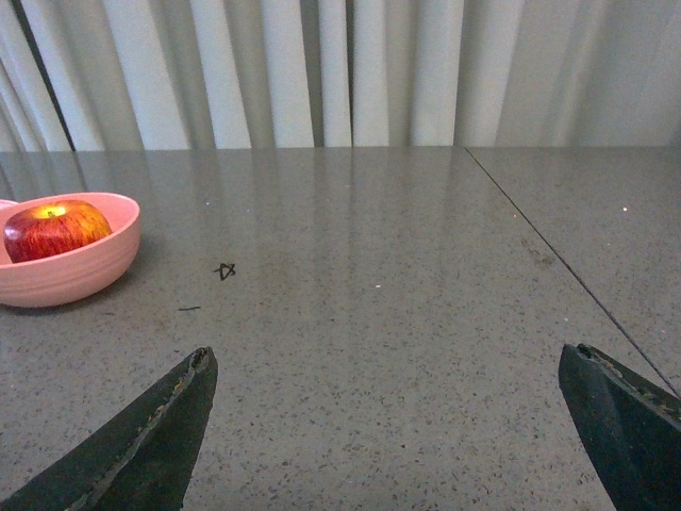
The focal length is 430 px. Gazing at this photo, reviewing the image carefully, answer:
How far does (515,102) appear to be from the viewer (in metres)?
0.72

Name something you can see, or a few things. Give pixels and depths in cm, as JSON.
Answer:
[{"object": "bowl", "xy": [66, 272], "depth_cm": 29.7}]

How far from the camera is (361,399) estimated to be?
0.25 meters

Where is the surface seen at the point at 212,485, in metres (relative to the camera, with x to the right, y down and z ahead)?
(-0.063, 0.111, 0.207)

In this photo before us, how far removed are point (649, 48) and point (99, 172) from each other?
866 millimetres

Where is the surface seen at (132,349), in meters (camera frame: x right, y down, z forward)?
(-0.144, 0.061, 0.290)

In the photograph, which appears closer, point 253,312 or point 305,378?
point 305,378

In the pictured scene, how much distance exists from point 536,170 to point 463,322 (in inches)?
15.39

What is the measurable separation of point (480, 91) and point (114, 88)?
61.4cm

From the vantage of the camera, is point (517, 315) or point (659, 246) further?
point (659, 246)

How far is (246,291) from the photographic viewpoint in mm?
352

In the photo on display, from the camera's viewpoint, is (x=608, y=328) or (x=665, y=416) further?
(x=608, y=328)

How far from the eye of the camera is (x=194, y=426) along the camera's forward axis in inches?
3.43

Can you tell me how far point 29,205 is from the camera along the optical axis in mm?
381

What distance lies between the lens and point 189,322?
0.32m

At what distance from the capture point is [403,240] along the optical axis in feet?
1.40

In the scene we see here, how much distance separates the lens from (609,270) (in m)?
0.37

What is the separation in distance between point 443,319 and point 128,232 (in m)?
0.25
